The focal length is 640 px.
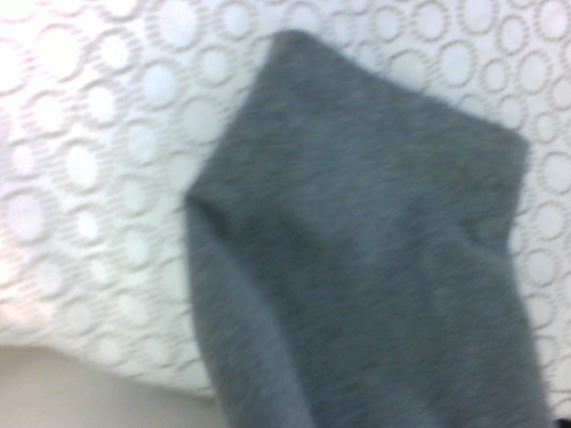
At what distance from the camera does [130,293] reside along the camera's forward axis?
21.8 cm

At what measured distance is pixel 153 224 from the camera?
0.700 ft

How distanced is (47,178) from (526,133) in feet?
0.537

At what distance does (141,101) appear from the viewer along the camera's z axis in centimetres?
20.5

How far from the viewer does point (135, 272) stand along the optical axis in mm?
216

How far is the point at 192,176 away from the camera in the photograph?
214 millimetres

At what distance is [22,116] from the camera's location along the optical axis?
20.2cm

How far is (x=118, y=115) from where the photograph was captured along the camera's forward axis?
206 millimetres

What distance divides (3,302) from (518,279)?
17.9cm

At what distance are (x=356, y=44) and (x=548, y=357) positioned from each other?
13.8 centimetres

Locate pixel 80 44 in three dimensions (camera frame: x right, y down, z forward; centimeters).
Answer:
(-6.2, -5.1, 19.8)

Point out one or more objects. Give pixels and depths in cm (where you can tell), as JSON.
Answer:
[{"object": "grey garment", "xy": [377, 296]}, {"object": "white coverlet", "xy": [88, 168], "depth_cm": 20.9}]

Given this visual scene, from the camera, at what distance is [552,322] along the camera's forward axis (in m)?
0.243

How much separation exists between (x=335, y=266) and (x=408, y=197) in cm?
3.6

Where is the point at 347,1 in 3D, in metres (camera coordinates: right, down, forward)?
(0.020, -0.068, 0.207)
